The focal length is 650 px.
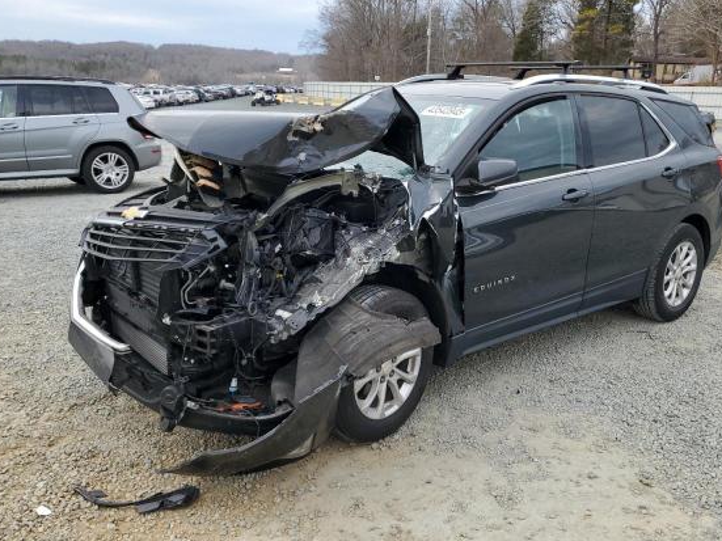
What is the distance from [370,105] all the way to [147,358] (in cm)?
175

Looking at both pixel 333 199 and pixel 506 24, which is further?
pixel 506 24

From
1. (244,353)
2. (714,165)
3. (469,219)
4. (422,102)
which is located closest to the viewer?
(244,353)

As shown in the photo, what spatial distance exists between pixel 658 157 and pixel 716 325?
4.78 ft

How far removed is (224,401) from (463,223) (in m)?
1.56

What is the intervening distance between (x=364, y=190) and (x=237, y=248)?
736 millimetres

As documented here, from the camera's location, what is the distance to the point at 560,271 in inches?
163

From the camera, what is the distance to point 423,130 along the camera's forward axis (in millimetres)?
3989

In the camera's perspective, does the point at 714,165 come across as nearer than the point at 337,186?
No

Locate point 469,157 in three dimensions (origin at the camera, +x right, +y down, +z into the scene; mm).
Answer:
(620, -642, 3683)

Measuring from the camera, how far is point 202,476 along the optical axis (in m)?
2.91

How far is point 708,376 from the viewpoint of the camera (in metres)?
4.23

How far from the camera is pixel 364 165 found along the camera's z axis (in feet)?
12.4

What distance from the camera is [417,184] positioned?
3.43 metres

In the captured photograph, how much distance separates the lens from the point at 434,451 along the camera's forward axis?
11.1ft

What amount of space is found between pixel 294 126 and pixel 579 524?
2.36 metres

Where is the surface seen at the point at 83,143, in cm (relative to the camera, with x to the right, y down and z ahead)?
(-442, -202, 1049)

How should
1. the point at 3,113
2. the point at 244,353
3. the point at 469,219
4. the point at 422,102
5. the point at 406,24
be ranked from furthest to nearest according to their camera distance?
the point at 406,24
the point at 3,113
the point at 422,102
the point at 469,219
the point at 244,353

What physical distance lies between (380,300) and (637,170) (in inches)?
96.8

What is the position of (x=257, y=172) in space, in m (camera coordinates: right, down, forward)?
(-0.54, -0.51, 3.42)

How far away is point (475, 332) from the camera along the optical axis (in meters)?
3.76

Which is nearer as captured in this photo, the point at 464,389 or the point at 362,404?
the point at 362,404

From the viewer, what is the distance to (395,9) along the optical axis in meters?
61.1
